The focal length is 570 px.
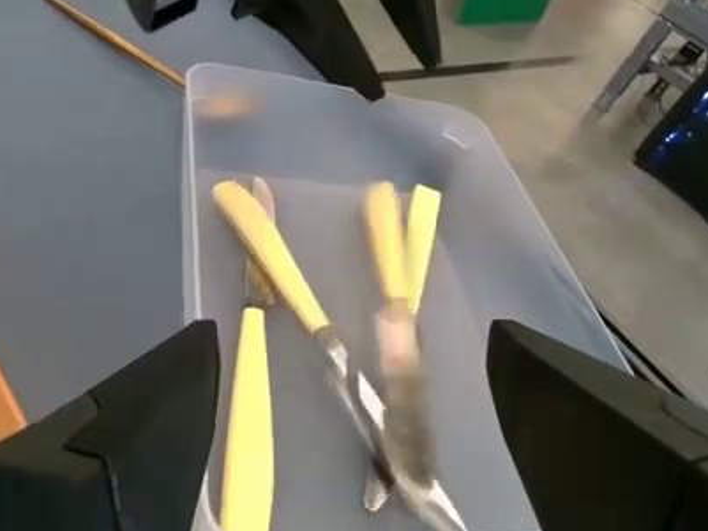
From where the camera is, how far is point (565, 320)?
28.8 cm

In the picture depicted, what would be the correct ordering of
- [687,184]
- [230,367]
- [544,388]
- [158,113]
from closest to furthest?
[544,388], [230,367], [158,113], [687,184]

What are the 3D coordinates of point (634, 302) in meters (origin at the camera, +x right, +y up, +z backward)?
(0.915, -0.121, -1.986)

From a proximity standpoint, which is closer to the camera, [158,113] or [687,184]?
[158,113]

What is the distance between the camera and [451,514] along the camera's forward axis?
9.98 inches

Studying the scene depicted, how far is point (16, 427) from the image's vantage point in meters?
0.15

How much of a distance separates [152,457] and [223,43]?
454 millimetres

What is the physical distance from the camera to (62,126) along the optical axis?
1.093 feet

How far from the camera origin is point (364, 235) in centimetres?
35.6

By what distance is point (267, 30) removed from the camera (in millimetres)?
504

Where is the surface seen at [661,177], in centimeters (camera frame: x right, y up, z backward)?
(136.2, 39.5, -270.3)

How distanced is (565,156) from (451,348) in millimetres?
2424

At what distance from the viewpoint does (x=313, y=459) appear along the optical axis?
0.813ft

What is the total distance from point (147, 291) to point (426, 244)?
16.6 cm

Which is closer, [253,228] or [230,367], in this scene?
[230,367]

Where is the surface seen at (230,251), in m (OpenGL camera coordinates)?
(-0.068, 0.008, -0.309)

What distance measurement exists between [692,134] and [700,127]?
3.6 centimetres

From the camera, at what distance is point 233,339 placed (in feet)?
0.89

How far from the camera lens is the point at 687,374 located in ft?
5.99

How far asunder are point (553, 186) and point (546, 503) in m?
2.38

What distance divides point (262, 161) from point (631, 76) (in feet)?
10.12

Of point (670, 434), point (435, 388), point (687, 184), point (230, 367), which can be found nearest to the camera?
point (670, 434)

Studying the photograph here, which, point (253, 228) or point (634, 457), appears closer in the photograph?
point (634, 457)
